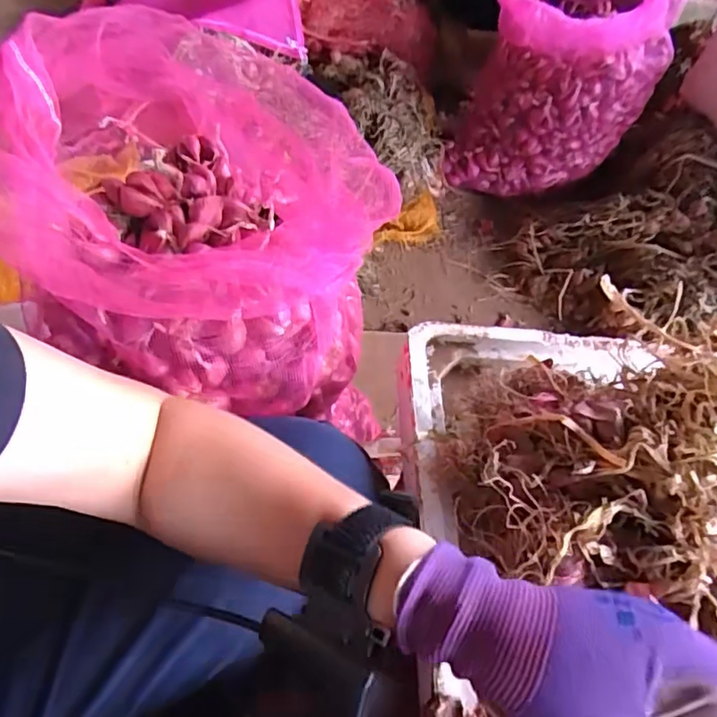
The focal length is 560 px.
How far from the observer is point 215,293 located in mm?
432

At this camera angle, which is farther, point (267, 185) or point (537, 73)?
point (537, 73)

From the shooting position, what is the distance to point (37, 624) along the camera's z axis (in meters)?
0.357

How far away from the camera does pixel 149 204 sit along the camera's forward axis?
0.453 metres

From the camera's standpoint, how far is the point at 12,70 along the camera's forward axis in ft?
1.377

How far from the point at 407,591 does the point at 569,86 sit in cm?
107.4

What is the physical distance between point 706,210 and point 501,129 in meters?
0.416

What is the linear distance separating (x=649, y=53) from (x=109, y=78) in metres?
1.016

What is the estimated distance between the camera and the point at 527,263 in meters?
1.112

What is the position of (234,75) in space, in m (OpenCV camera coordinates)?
(-0.240, -0.549, 1.069)

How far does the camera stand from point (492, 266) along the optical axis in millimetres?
1137

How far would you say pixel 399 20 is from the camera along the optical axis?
1234 millimetres

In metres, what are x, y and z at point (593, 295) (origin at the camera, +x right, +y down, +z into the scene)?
(0.440, -0.119, 1.070)

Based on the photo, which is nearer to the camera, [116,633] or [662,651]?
[662,651]

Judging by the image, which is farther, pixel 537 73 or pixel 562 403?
pixel 537 73

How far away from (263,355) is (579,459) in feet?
0.821

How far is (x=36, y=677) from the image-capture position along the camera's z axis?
35.5 cm

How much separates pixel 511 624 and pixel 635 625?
0.045 m

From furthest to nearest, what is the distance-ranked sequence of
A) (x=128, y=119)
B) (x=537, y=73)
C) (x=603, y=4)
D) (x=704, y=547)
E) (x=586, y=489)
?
(x=603, y=4), (x=537, y=73), (x=128, y=119), (x=586, y=489), (x=704, y=547)

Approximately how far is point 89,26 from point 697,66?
4.228ft

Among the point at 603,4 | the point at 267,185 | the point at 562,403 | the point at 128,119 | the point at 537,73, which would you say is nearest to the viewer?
the point at 562,403

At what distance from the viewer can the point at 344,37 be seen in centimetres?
124.5

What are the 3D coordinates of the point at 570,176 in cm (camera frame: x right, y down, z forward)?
(43.6, -37.8, 116.9)
